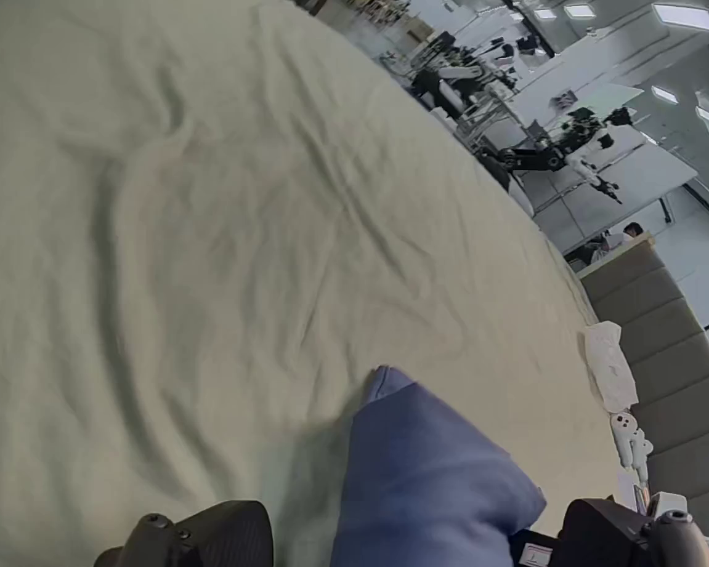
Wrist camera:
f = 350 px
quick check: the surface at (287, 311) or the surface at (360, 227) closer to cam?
Closer: the surface at (287, 311)
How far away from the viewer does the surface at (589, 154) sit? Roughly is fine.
Roughly 87 inches from the viewpoint.
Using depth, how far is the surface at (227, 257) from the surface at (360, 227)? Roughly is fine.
The distance is about 6 inches.
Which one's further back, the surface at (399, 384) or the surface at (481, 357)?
The surface at (481, 357) is farther.
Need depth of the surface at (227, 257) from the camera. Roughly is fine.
About 8 inches from the camera.
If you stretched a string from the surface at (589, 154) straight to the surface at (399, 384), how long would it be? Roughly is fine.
I'd say 113 inches.
